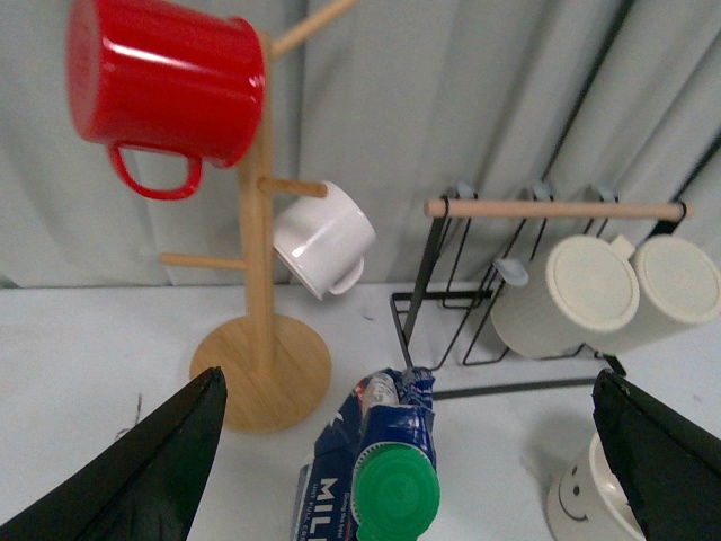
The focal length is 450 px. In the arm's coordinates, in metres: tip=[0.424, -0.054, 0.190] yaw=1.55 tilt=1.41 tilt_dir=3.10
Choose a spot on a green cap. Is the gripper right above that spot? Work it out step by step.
Green cap: at (397, 490)
Going straight down, the gripper lands at: (357, 510)
Offset right in the picture ≈ 0.013 m
Offset up in the picture ≈ 0.005 m
Picture right, in the arm's axes = (cos(yaw), sin(yaw)) = (cos(1.55), sin(1.55)) = (0.021, 1.000)
Picture up, in the arm's axes = (-sin(yaw), cos(yaw)) = (-1.000, 0.021)
Move = offset right × picture right + offset up × picture up = 0.013 × (0.021, 1.000) + 0.005 × (-1.000, 0.021) = (-0.005, 0.013) m
Goal = tip + move = (0.424, -0.054) + (-0.005, 0.013) = (0.419, -0.041) m
Distance to move = √((-0.005)² + 0.013²) = 0.014 m
Lined up (within 0.02 m)? 0.014 < 0.02, so yes
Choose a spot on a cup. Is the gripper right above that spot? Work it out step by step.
Cup: at (166, 78)
Going straight down, the gripper lands at: (357, 510)
Offset right in the picture ≈ -0.094 m
Offset up in the picture ≈ 0.130 m
Picture right, in the arm's axes = (cos(yaw), sin(yaw)) = (cos(1.55), sin(1.55)) = (0.021, 1.000)
Picture up, in the arm's axes = (-sin(yaw), cos(yaw)) = (-1.000, 0.021)
Move = offset right × picture right + offset up × picture up = -0.094 × (0.021, 1.000) + 0.130 × (-1.000, 0.021) = (-0.132, -0.091) m
Goal = tip + move = (0.424, -0.054) + (-0.132, -0.091) = (0.292, -0.145) m
Distance to move = √((-0.132)² + (-0.091)²) = 0.160 m
Lined up (within 0.02 m)? 0.160 ≥ 0.02, so no
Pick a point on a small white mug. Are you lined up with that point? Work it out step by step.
Small white mug: at (579, 295)
Going straight down, the gripper lands at: (357, 510)
Offset right in the picture ≈ 0.162 m
Offset up in the picture ≈ 0.172 m
Picture right, in the arm's axes = (cos(yaw), sin(yaw)) = (cos(1.55), sin(1.55)) = (0.021, 1.000)
Picture up, in the arm's axes = (-sin(yaw), cos(yaw)) = (-1.000, 0.021)
Move = offset right × picture right + offset up × picture up = 0.162 × (0.021, 1.000) + 0.172 × (-1.000, 0.021) = (-0.169, 0.166) m
Goal = tip + move = (0.424, -0.054) + (-0.169, 0.166) = (0.255, 0.112) m
Distance to move = √((-0.169)² + 0.166²) = 0.237 m
Lined up (within 0.02 m)? 0.237 ≥ 0.02, so no
